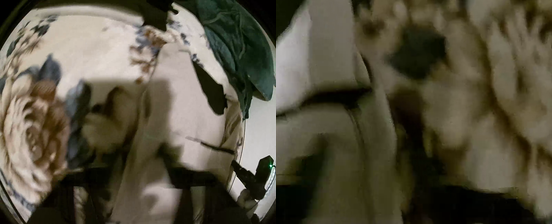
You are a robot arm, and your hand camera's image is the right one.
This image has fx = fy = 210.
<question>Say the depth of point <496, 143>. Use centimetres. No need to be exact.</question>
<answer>Depth: 12 centimetres.</answer>
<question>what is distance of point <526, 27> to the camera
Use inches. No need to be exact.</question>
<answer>Maybe 5 inches.</answer>
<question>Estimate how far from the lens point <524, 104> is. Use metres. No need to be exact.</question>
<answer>Its depth is about 0.12 metres.</answer>
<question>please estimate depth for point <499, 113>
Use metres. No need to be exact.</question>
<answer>I'd say 0.12 metres.</answer>
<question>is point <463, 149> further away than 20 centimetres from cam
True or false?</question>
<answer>False.</answer>
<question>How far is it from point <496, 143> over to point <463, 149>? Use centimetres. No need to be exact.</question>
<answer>Best guess: 2 centimetres.</answer>
